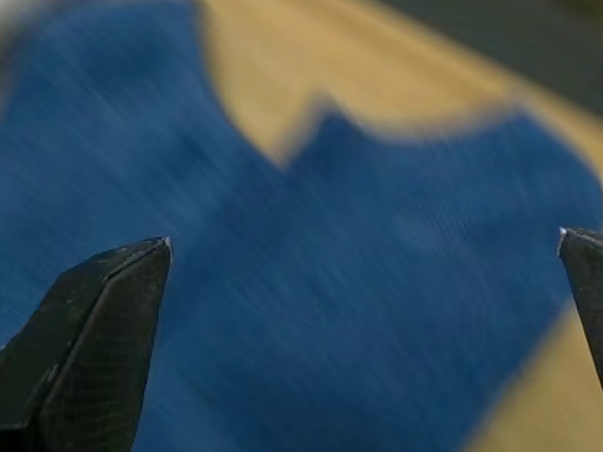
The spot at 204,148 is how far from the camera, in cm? 18.7 cm.
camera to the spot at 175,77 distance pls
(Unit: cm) 19.6 cm.
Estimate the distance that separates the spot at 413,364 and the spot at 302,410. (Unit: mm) 33 mm.
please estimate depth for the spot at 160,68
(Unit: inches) 7.7 in.
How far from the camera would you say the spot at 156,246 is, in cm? 10.1 cm.
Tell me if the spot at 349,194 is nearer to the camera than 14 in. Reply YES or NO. YES.
